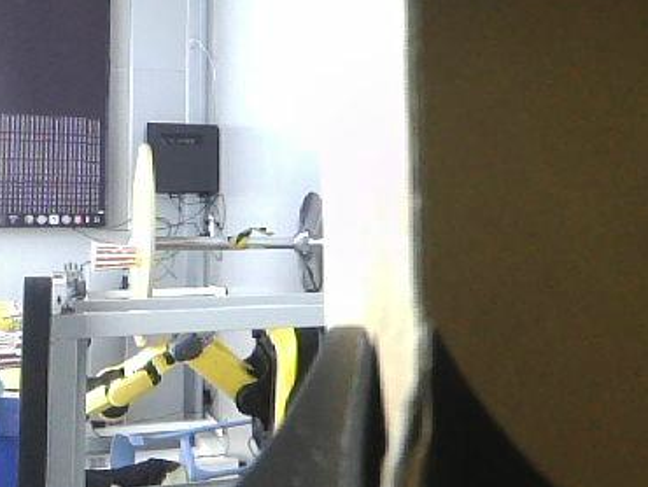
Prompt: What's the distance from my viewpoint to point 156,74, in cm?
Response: 641

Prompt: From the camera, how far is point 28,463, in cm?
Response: 182

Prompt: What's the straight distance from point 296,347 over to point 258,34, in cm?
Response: 245

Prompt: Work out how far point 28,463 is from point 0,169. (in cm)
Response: 467

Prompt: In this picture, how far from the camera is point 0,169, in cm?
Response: 610

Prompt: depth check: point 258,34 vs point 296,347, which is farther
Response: point 258,34

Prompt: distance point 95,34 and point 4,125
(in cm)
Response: 89

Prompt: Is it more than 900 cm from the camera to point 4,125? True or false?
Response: false

